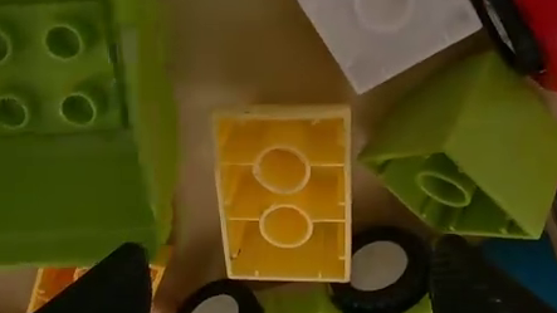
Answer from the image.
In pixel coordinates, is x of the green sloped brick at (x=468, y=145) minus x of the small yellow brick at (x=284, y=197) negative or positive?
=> positive
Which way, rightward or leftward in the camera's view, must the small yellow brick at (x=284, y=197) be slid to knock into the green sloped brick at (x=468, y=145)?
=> rightward
